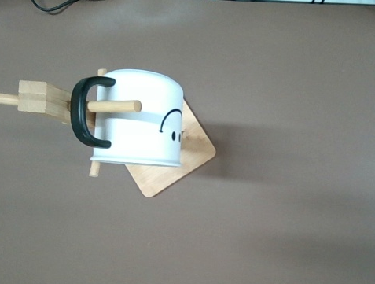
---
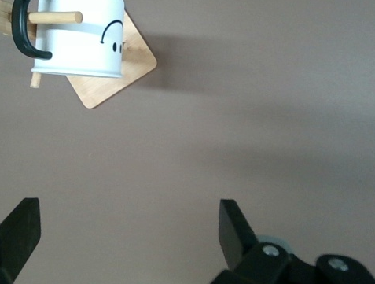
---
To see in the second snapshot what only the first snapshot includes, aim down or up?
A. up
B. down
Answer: A
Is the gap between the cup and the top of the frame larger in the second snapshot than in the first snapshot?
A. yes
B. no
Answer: B
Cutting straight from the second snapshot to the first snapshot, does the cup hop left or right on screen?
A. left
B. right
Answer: B
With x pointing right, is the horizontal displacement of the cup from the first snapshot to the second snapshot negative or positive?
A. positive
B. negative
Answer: B
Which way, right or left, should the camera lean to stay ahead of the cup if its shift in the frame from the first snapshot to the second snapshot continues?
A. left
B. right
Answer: A
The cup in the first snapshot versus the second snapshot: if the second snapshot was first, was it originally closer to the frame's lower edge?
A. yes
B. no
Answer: B
